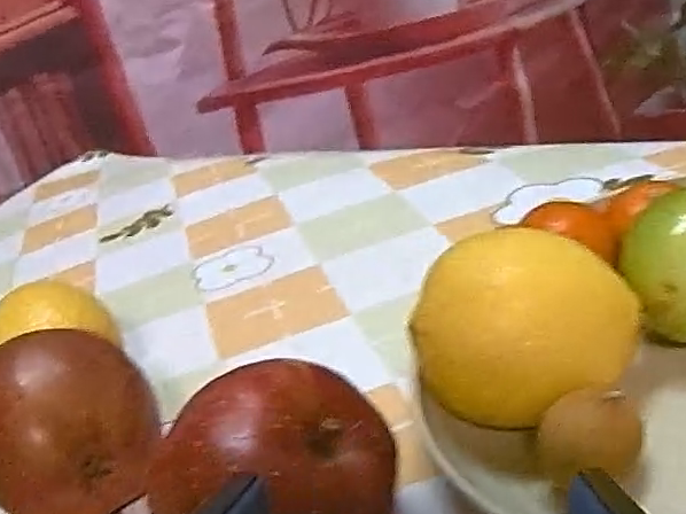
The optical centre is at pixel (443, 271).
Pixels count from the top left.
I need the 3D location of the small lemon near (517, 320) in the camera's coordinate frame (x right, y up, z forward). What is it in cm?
(2.6, -0.9, 22.1)

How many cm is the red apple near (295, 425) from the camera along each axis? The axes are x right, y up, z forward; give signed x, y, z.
(-2.8, -3.2, 19.6)

